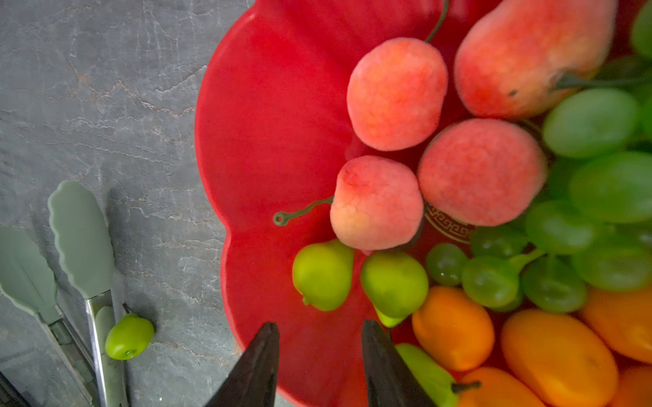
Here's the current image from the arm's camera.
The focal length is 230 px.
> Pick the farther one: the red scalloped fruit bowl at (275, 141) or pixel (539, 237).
red scalloped fruit bowl at (275, 141)
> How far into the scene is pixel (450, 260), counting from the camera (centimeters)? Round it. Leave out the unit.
11
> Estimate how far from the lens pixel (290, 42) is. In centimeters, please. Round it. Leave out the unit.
10
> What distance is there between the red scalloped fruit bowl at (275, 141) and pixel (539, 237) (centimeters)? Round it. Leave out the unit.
11
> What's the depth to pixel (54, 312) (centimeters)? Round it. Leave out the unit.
24
